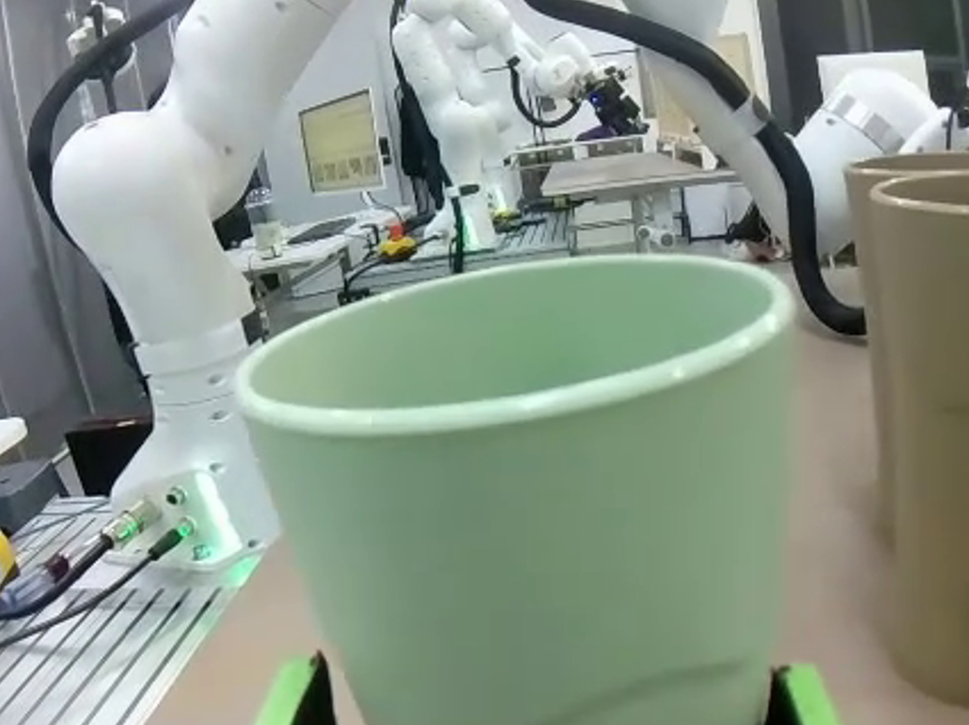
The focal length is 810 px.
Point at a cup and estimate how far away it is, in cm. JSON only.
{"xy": [550, 593], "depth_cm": 8.7}
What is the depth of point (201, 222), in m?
0.606
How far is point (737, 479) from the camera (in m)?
0.089
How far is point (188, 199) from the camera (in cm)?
57.9
